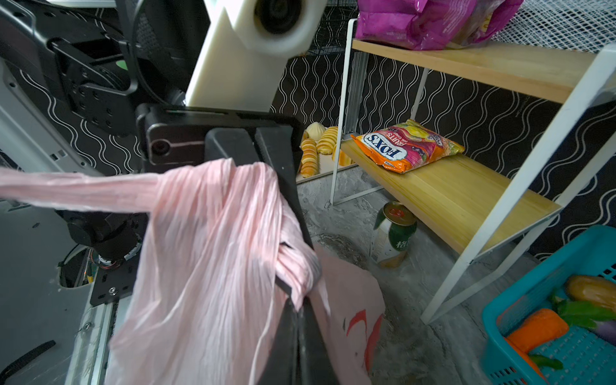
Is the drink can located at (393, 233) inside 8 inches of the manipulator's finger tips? no
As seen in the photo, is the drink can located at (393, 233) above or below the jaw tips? above
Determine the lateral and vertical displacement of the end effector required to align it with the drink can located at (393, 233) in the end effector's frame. right by 6.4 inches, down by 5.4 inches
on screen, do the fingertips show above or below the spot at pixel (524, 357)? above
